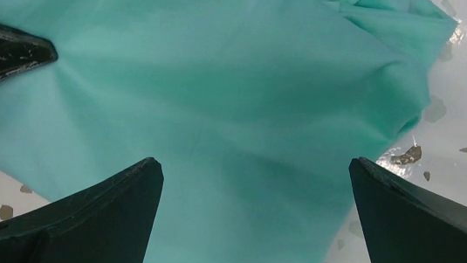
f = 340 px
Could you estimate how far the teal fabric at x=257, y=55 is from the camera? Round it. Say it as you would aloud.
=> Seven inches.
